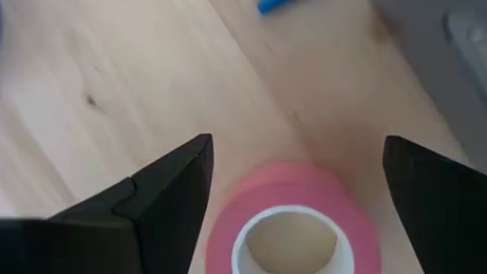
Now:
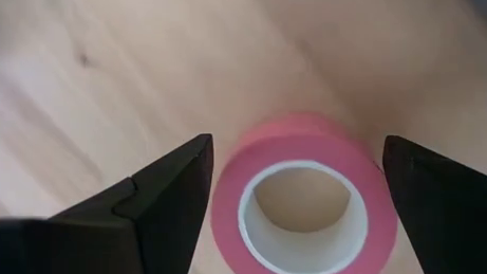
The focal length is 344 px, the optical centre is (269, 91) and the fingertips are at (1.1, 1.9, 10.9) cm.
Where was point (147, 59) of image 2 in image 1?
[150, 108]
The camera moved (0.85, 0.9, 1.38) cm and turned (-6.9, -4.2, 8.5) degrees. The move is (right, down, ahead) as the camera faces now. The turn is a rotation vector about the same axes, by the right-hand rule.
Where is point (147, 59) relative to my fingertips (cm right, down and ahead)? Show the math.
In image 1: (150, 108)
Lens distortion: small
With the camera's turn undone = (150, 108) rotated by (6.9, 4.2, -8.5) degrees = (178, 82)
Disparity in x = 178 - 147 = 31 px
Pixels from centre = 178 - 269 = -91 px
Depth = (focal length · move right - pixels from centre · move ahead) / disparity = (344 · 0.85 - (-91) · 1.38) / 31 = (292.4 - (-125.58)) / 31 = 417.98 / 31 = 13.5 cm
Right of the camera = (x - centre x) · depth / focal length = (147 - 269) · 13.5 / 344 = -4.8 cm
Down from the camera = (y - centre y) · depth / focal length = (59 - 91) · 13.5 / 344 = -1.3 cm
From the fingertips = (right, down, depth) - fingertips = (-4.8, -1.3, 13.5) - (1.1, 1.9, 10.9) = (-5.9, -3.2, 2.6) cm
Between the fingers? no
